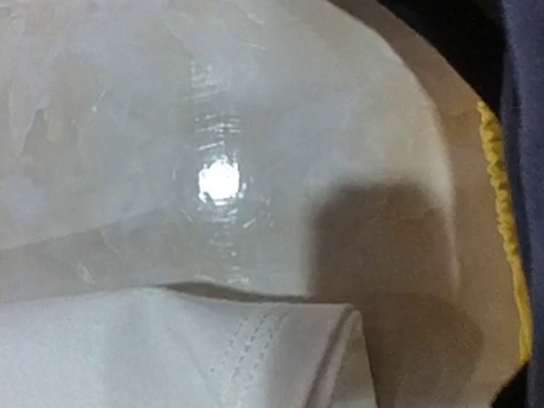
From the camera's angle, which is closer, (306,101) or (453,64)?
(453,64)

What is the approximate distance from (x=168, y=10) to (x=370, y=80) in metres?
0.062

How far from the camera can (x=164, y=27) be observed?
0.132 m

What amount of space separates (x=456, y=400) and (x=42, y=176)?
5.35 inches

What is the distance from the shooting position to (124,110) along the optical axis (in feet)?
0.430

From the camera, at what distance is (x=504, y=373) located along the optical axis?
0.124 m

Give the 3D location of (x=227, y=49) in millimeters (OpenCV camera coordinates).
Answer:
(-12, -43, 131)

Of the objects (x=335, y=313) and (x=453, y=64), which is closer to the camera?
(x=453, y=64)

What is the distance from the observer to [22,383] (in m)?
0.126

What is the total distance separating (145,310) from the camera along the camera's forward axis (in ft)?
0.418

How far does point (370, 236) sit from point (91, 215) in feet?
0.253

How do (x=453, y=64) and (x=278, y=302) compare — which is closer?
(x=453, y=64)

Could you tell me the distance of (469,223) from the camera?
0.413 ft

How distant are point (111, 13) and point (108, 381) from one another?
10.8cm

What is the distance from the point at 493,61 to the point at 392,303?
0.068m

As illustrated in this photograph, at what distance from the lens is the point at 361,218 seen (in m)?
0.127

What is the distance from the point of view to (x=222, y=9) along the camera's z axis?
131 millimetres

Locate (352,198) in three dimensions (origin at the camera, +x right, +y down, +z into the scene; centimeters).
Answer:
(2.1, -0.1, 12.8)

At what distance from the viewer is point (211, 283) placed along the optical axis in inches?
5.04

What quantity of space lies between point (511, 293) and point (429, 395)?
0.037 metres

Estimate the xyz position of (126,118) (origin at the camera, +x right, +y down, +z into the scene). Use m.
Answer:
(-0.041, -0.024, 0.131)
